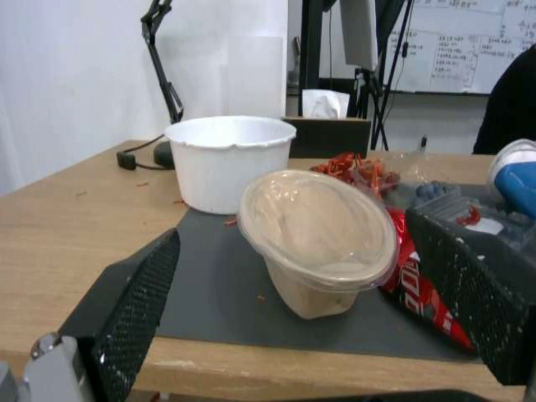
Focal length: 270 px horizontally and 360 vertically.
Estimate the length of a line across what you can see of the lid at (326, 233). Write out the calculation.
Physical size: about 16.0 cm
Opposite edges: (243, 195), (394, 265)
Size in pixels = sqrt((394 - 243)^2 + (265 - 195)^2) = 166 px
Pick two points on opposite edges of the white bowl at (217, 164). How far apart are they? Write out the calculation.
Physical size: about 17.7 cm
Opposite edges: (175, 164), (286, 164)
Size in pixels = 286 - 175 = 111 px
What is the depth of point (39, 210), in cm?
44.1
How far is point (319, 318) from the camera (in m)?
0.254
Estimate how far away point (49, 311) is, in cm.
26.5
